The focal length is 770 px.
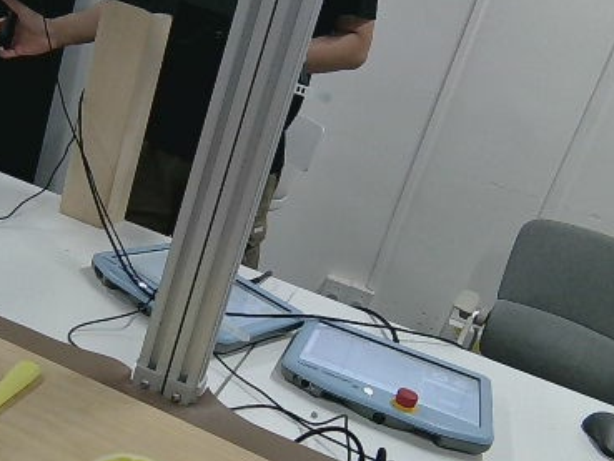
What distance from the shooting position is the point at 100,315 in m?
1.07

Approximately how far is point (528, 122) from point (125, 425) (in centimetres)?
208.8

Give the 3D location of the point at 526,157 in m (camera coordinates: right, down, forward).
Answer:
(0.682, -0.227, 2.507)

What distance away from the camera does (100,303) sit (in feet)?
3.62

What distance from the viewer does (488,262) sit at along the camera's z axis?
2608mm

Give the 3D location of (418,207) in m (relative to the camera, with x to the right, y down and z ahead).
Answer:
(0.366, -0.075, 2.608)

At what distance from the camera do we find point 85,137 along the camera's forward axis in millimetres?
1362

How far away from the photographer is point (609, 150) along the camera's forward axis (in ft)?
8.07

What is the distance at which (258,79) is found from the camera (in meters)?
0.63

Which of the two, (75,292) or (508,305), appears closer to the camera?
(75,292)

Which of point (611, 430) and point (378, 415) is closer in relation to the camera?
point (378, 415)

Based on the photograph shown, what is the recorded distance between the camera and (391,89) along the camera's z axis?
2.54m

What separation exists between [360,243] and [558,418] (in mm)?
1468

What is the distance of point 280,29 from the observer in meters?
0.62

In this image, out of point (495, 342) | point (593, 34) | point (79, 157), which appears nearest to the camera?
point (79, 157)

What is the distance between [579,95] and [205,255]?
79.63 inches

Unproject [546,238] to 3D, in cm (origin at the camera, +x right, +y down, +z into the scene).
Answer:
(64.2, 2.5, 215.5)

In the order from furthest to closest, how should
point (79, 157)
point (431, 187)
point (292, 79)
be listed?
point (431, 187)
point (79, 157)
point (292, 79)

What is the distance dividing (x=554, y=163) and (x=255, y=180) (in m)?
2.02

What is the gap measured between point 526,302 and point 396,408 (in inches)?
50.26

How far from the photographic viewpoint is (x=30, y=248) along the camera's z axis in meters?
1.21

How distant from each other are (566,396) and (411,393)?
0.43 metres
